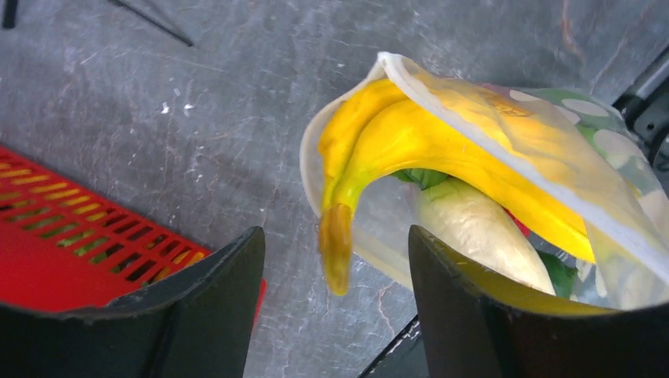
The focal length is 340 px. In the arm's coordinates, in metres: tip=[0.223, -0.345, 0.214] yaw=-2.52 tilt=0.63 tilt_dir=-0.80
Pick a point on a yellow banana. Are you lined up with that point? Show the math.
Yellow banana: pixel (396, 138)
Spot straight below the gripper: (340, 217)
Gap right in the image ~ 0.027 m
Gap up in the image ~ 0.037 m
Image right, in the arm's axes = (cos(yaw), sin(yaw)) = (cos(-2.52), sin(-2.52)) = (-0.813, -0.582)
Image up, in the arm's axes = (-sin(yaw), cos(yaw)) = (0.582, -0.813)
Move = gap right * image right + gap up * image up = 0.027 * (-0.813, -0.582) + 0.037 * (0.582, -0.813) = (0.000, -0.046) m
New position = tip + move = (0.223, -0.345) + (0.000, -0.046) = (0.223, -0.391) m
Length of the move = sqrt(0.000**2 + (-0.046)**2) = 0.046 m
Lined up (within 0.02 m)? 0.046 >= 0.02, so no
